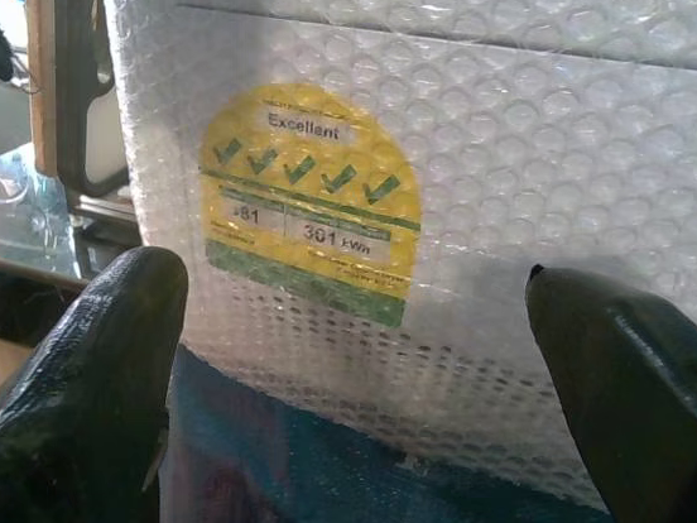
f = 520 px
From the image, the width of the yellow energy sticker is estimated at 8.3 centimetres.
